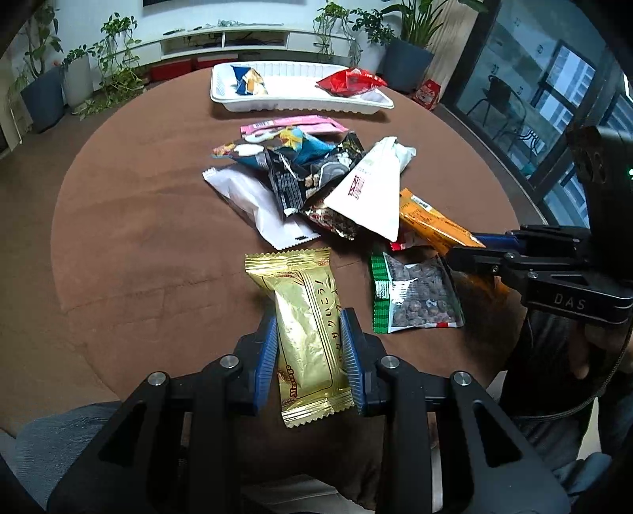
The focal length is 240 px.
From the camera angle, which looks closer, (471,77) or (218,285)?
(218,285)

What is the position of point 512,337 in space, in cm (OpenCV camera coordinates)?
(22.4, 9.0, 19.2)

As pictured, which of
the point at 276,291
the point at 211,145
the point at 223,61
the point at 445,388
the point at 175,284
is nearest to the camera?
the point at 445,388

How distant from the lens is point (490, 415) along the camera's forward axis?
1.84 inches

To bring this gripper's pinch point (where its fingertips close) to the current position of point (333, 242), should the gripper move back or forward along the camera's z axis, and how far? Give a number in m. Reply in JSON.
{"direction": "forward", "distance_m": 0.073}

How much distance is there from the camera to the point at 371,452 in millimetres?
126

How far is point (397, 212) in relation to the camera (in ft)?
0.599

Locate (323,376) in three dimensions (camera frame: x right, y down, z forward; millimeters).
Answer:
(6, 58, 109)

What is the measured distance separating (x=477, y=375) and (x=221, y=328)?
0.736 feet

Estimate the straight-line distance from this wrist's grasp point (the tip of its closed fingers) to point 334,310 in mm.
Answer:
17

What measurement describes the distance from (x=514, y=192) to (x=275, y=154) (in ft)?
7.313

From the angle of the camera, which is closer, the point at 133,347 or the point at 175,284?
the point at 133,347

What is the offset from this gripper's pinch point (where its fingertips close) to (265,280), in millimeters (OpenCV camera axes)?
(-23, -22, -6)

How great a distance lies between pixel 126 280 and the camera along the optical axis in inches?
6.44

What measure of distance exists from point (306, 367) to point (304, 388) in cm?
1.1

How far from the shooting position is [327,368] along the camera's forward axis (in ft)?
0.362

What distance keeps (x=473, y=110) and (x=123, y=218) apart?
3.132 m

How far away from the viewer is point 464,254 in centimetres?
17.0

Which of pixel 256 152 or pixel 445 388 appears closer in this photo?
pixel 445 388

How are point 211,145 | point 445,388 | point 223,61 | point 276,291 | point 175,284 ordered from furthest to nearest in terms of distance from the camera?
1. point 223,61
2. point 211,145
3. point 175,284
4. point 276,291
5. point 445,388

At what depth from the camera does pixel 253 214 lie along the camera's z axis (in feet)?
0.631

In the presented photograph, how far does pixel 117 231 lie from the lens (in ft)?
0.605

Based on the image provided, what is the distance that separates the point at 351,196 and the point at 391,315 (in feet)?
0.311

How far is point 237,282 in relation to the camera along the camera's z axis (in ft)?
0.603

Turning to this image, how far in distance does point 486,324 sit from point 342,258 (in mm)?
167

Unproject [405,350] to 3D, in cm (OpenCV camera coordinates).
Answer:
(7.4, 7.4, 17.2)

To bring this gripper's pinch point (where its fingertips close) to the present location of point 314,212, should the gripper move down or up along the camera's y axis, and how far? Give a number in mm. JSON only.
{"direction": "up", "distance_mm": 69}
